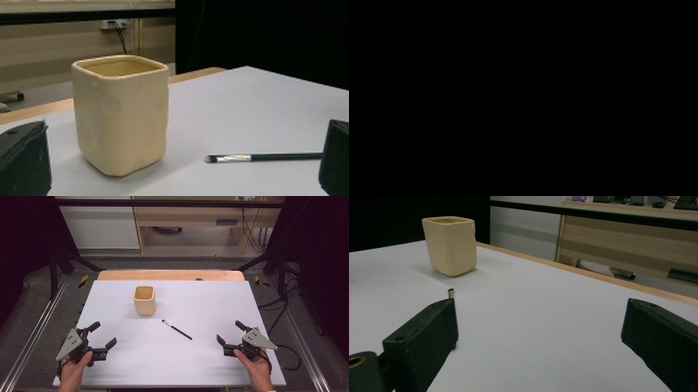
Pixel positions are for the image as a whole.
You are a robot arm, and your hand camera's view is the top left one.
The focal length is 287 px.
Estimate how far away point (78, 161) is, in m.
0.331
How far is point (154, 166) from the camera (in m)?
0.325
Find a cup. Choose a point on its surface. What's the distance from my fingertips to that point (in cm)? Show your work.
Where the fingertips would meet: pixel (177, 133), depth ≈ 11.4 cm
Cup: pixel (120, 115), depth ≈ 26.8 cm
Forward = object depth − fingertip depth = 26.8 − 11.4 = 15.4 cm
Right of the fingertips ≈ -4.0 cm
Down from the fingertips ≈ -0.7 cm
Straight-line distance = √(forward² + right² + down²) = √(15.4² + (-4.0)² + (-0.7)²) = 15.9 cm
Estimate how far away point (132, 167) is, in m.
0.302
